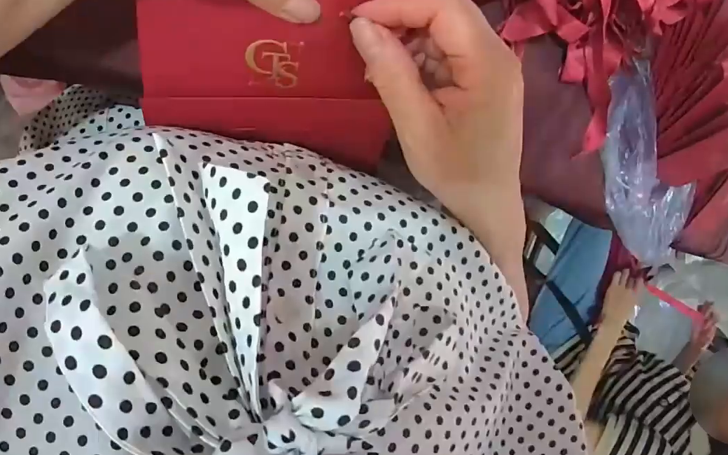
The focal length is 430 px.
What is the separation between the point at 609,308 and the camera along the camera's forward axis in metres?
0.757

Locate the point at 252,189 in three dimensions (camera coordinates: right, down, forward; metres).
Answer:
(-0.036, -0.012, 0.135)

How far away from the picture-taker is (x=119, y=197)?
0.139 meters

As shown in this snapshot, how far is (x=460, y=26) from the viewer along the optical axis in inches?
6.13

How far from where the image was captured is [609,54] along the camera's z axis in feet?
1.015

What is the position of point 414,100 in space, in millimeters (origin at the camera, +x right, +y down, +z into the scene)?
(23, -53, 177)

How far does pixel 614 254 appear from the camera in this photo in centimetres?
87.2

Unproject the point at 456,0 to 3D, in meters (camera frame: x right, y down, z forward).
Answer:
(0.042, -0.089, 0.154)

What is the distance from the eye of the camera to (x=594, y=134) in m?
0.360

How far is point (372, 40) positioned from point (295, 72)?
44mm

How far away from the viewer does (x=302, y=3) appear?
0.158 m

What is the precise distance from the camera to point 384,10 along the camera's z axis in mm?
161

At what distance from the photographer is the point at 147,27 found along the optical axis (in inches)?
6.53
